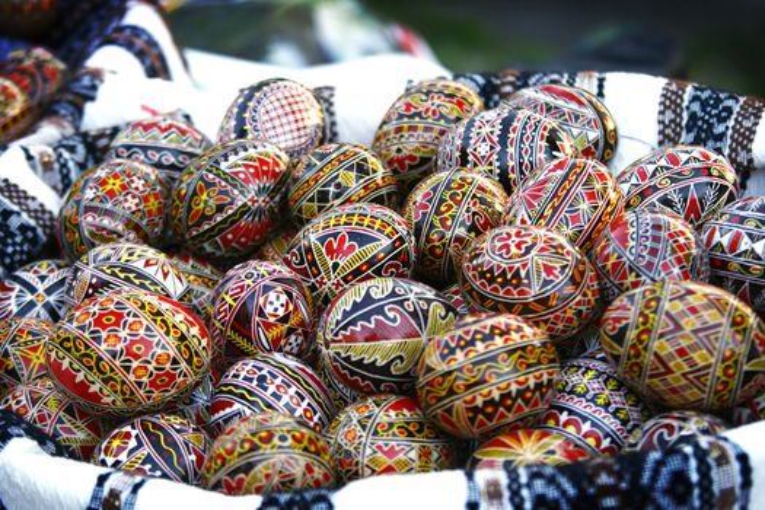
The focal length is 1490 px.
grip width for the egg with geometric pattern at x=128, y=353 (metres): 0.04
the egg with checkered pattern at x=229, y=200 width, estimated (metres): 0.04
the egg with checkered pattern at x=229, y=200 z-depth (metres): 0.56
